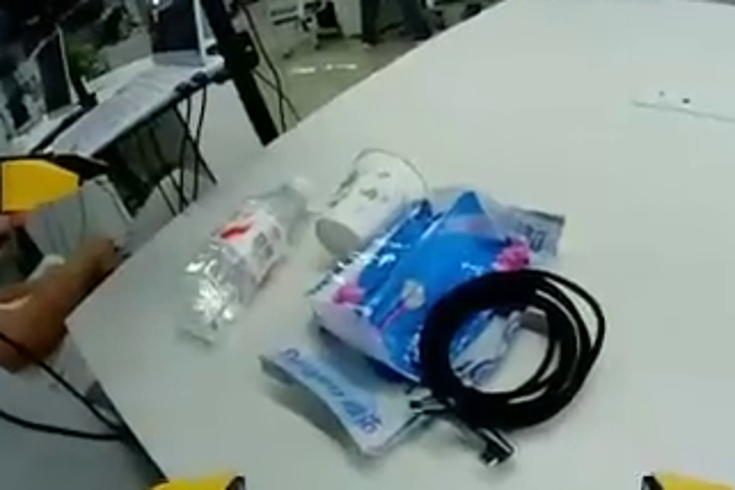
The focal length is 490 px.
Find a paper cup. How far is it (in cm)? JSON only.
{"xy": [385, 186], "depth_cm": 38.1}
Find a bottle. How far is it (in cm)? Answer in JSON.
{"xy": [253, 243], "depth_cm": 38.7}
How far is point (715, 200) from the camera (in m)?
0.359
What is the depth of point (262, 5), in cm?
427.4
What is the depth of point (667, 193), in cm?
38.0
